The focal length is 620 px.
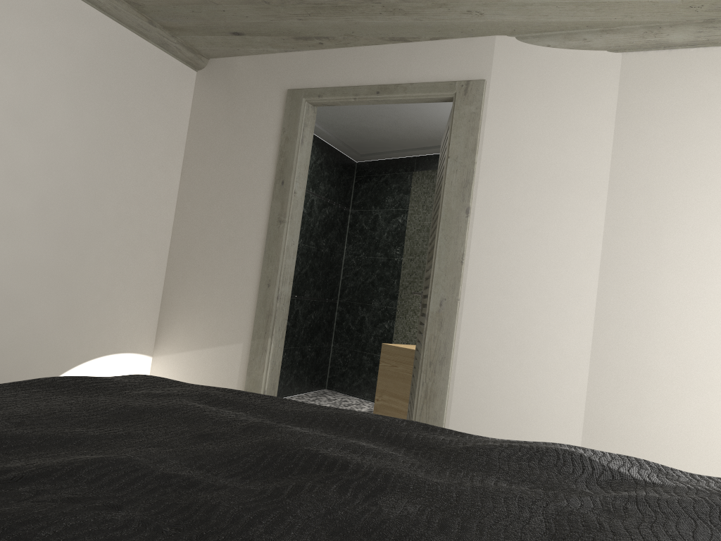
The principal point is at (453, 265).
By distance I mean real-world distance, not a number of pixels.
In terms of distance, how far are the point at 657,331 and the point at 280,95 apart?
2.96 meters

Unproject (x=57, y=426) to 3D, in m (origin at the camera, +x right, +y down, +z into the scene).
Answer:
(-0.84, 0.34, 1.30)

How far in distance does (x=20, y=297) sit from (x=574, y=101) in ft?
11.0

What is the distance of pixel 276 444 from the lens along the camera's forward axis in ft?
4.29

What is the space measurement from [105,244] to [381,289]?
3.35m

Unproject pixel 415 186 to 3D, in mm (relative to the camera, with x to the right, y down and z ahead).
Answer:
(-412, -888, 6869)

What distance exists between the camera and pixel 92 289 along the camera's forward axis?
3.96 metres

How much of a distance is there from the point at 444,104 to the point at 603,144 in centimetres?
205

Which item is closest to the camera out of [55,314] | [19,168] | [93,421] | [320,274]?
[93,421]

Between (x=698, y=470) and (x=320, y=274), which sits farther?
(x=320, y=274)

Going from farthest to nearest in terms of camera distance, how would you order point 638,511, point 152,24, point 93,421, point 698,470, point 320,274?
point 320,274 → point 152,24 → point 698,470 → point 93,421 → point 638,511

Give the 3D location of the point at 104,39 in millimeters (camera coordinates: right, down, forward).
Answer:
(-2181, -1421, 3856)

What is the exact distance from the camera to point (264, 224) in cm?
425

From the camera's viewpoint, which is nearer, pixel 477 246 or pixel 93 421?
pixel 93 421

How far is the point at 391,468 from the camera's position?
125 centimetres

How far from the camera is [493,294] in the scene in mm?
3525

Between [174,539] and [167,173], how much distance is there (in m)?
4.19

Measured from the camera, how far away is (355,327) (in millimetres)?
7220

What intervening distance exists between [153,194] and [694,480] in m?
4.08

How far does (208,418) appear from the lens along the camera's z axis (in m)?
1.51

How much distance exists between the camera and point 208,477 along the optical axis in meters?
1.09

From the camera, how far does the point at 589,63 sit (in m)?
3.52

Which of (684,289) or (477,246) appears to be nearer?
(684,289)
